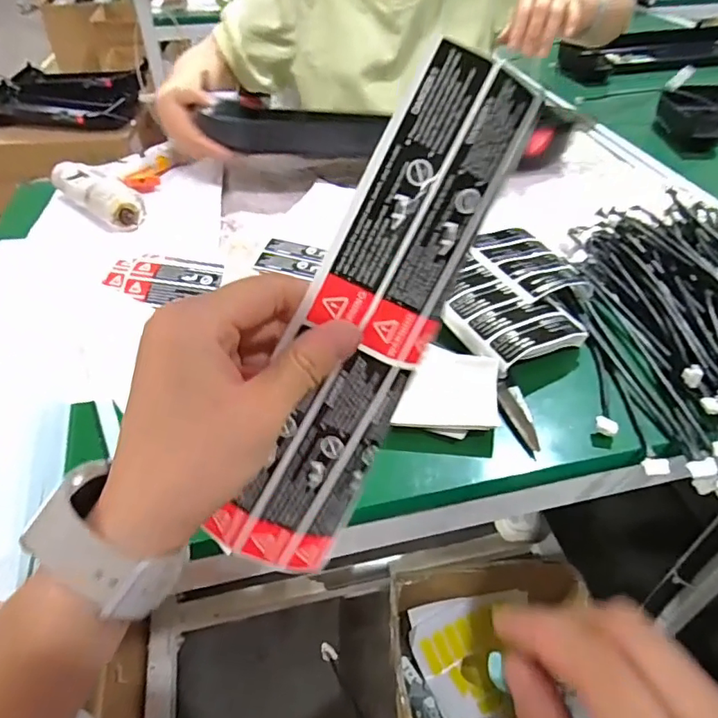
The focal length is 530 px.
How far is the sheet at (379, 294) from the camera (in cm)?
23.2
